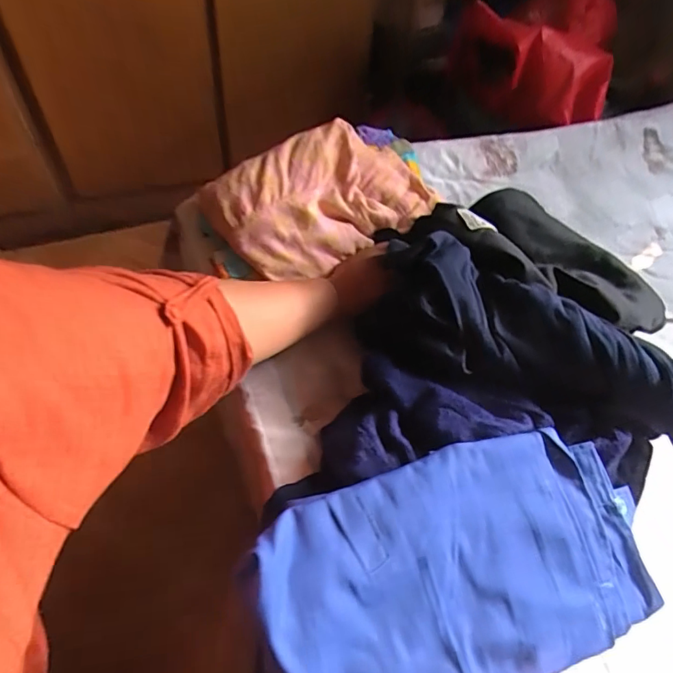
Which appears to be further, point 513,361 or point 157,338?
point 513,361

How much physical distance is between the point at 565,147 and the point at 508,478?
697mm

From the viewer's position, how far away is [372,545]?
1.218ft

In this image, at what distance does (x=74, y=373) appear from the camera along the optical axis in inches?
10.45

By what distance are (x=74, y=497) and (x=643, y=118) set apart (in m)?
1.128

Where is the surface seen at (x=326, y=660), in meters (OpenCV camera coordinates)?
(-0.007, 0.234, 0.338)

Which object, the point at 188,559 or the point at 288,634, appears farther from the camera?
the point at 188,559

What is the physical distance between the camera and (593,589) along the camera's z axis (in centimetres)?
40.7

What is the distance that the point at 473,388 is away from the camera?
484 mm

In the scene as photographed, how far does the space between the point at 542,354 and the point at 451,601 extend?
0.243m

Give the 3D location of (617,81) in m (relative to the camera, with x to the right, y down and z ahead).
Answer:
(0.827, -0.751, 1.376)

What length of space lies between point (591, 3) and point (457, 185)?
0.769m

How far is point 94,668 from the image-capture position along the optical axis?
73.2 centimetres

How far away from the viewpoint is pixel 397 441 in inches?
18.35

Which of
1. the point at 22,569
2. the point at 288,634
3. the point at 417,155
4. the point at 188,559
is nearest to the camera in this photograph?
the point at 22,569

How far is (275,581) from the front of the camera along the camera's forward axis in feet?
1.102

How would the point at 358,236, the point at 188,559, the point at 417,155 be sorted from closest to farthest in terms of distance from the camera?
the point at 358,236 → the point at 417,155 → the point at 188,559

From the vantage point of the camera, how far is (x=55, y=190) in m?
1.031

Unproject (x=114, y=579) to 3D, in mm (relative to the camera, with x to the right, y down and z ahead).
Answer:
(-366, 401, 772)

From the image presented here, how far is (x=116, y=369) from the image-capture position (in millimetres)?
303

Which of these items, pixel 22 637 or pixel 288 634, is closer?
pixel 22 637

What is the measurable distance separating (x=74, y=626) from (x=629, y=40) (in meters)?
1.914

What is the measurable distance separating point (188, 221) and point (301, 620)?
496mm
